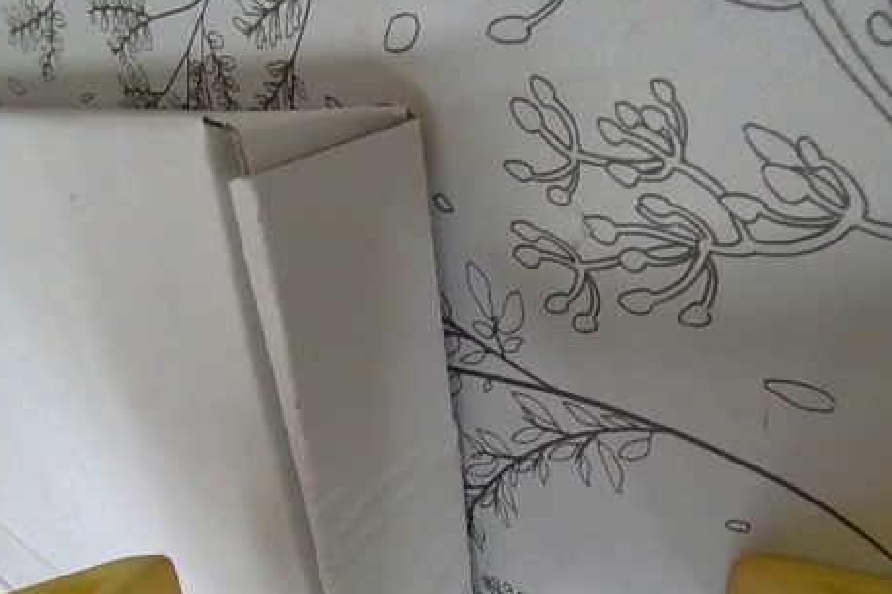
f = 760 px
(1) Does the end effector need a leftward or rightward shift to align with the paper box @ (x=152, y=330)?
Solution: Left
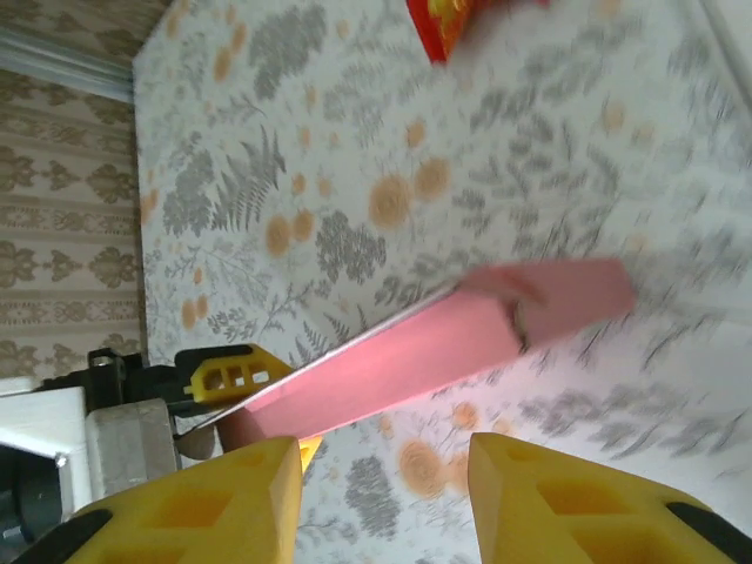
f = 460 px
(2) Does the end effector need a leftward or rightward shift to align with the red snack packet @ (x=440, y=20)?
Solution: Right
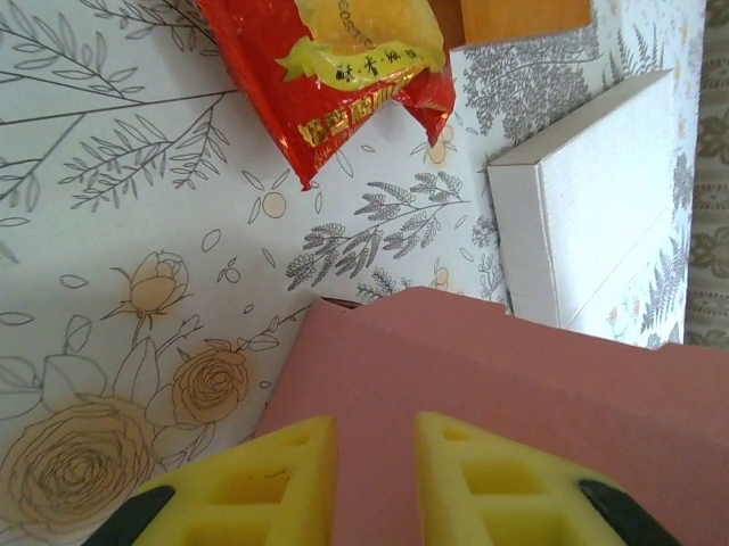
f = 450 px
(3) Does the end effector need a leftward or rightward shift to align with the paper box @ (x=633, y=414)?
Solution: Right
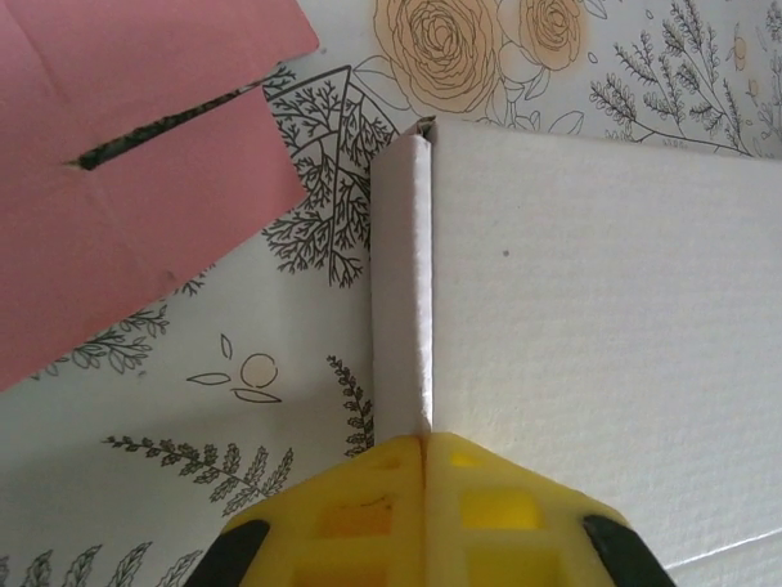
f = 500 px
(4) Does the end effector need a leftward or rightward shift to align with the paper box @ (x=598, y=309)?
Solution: Right
